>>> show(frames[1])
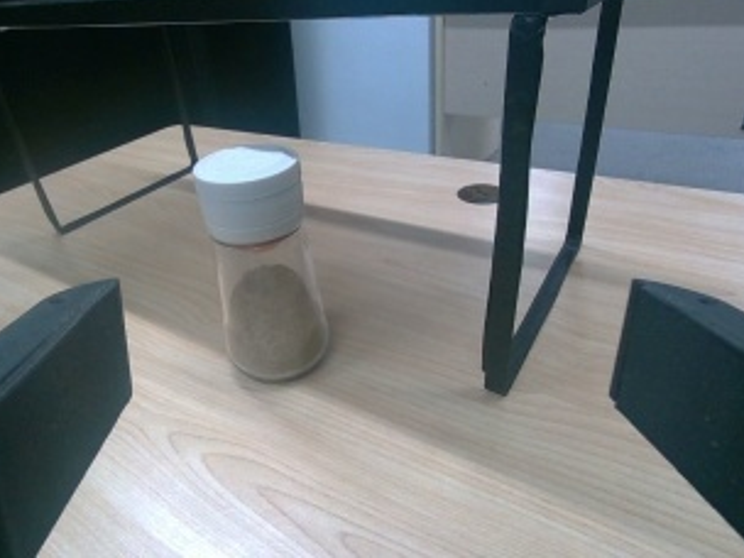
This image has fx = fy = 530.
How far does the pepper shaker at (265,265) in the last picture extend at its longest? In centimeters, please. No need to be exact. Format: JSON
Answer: {"answer_cm": 17}
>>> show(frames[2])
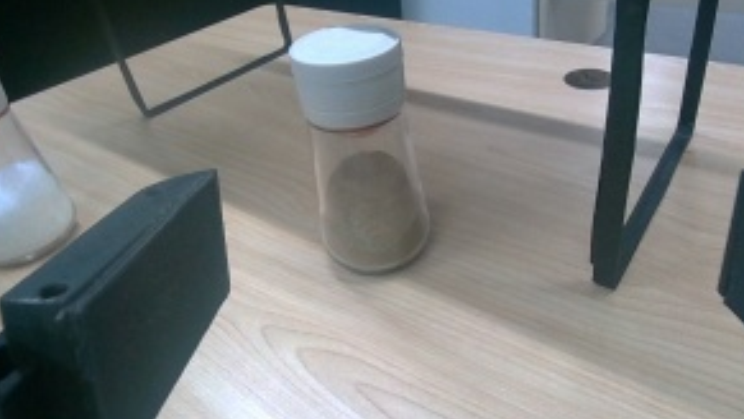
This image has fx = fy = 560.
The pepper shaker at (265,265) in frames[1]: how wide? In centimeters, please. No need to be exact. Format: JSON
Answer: {"answer_cm": 6}
